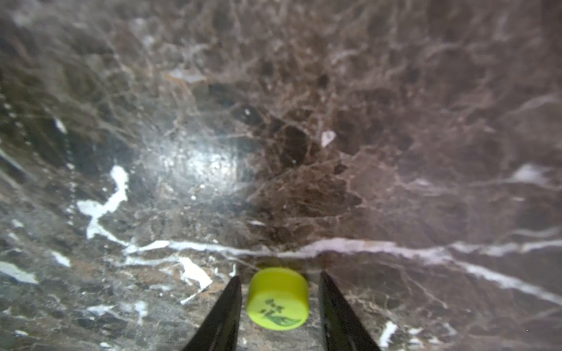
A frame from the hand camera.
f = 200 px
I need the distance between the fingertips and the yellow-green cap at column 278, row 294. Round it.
0.01 m
